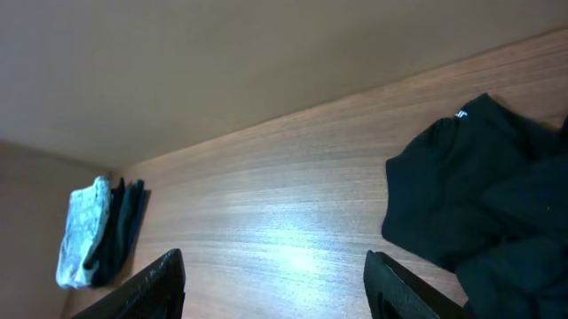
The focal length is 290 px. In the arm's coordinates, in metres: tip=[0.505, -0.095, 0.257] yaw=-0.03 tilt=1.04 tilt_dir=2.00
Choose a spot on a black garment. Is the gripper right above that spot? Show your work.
Black garment: pixel (477, 174)
Going straight down, the gripper lands at: (445, 288)
Offset right in the image ≈ 0.056 m
Offset up in the image ≈ 0.098 m
Image right, in the arm's axes = (cos(yaw), sin(yaw)) = (cos(-0.03), sin(-0.03)) = (1.000, -0.030)
Image up, in the arm's axes = (-sin(yaw), cos(yaw)) = (0.030, 1.000)
Move = offset right · image right + offset up · image up = 0.056 · (1.000, -0.030) + 0.098 · (0.030, 1.000) = (0.059, 0.096) m
New position = tip + move = (0.505, -0.095) + (0.059, 0.096) = (0.564, 0.001) m
Length of the move = √(0.059² + 0.096²) = 0.113 m
Lined up (within 0.02 m)? 0.113 ≥ 0.02, so no
